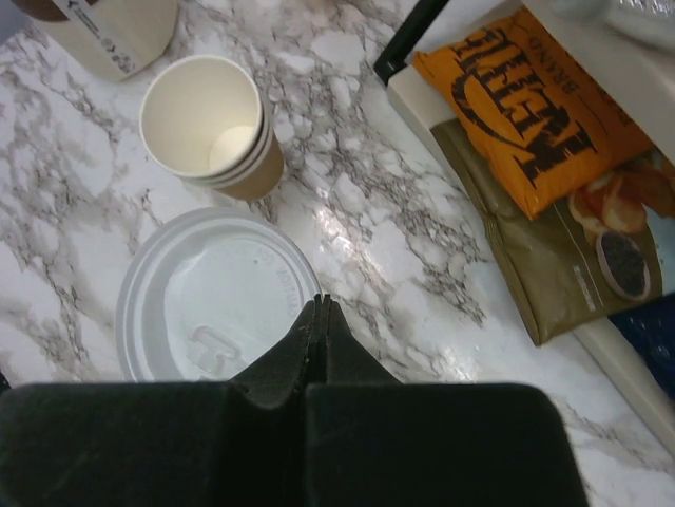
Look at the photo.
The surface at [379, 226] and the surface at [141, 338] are 244 mm apart.
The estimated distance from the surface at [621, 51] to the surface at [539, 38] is 203 mm.
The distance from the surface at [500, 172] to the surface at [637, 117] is 153 mm.
